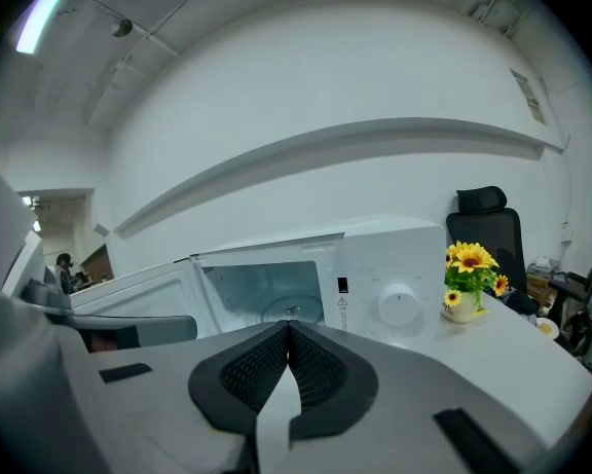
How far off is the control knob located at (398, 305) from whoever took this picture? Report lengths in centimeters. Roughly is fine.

about 12 centimeters

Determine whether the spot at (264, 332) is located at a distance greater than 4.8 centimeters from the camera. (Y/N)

Y

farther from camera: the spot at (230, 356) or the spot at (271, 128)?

the spot at (271, 128)

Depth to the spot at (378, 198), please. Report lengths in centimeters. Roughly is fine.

about 84 centimeters

